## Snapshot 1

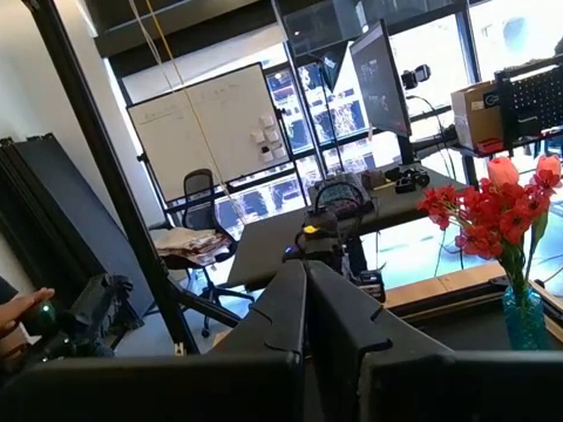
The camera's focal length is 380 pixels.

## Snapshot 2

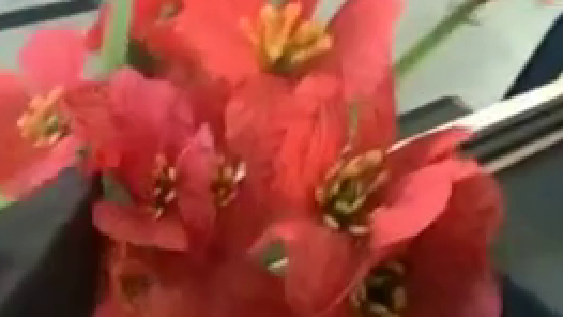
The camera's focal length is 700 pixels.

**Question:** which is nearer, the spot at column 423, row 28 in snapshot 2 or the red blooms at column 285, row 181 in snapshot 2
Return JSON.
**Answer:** {"answer": "red blooms at column 285, row 181 in snapshot 2"}

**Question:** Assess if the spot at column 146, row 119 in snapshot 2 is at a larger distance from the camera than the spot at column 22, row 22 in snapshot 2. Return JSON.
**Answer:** {"answer": false}

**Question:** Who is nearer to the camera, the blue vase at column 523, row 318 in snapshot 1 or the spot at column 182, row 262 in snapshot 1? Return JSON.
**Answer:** {"answer": "blue vase at column 523, row 318 in snapshot 1"}

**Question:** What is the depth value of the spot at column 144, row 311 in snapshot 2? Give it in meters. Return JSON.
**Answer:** {"answer_m": 0.09}

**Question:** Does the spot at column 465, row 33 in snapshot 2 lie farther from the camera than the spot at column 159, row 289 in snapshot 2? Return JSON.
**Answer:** {"answer": true}

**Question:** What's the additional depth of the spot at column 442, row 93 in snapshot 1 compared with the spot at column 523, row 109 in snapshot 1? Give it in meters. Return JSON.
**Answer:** {"answer_m": 1.46}

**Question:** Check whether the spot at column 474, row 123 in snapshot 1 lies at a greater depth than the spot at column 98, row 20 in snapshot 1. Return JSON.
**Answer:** {"answer": false}

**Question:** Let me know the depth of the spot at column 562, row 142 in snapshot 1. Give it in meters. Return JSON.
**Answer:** {"answer_m": 2.36}

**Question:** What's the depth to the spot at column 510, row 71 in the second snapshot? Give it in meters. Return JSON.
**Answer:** {"answer_m": 2.20}

